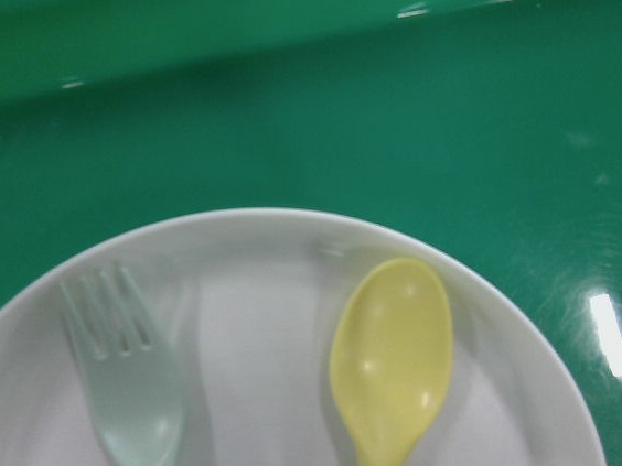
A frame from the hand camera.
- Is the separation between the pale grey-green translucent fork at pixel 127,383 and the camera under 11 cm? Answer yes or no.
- no
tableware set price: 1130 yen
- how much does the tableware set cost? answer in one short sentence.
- the tableware set costs 1130 yen.
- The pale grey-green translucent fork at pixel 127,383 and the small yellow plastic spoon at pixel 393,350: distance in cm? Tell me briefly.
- Around 7.6 cm, point to point.
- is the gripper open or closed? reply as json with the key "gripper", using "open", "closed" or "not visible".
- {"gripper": "not visible"}
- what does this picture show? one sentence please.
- a pale grey-green fork and a yellow spoon are lying on a round white plate on a shiny green surface.
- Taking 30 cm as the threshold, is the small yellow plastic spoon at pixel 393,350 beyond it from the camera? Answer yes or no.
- no
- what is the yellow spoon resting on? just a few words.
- on the white plate
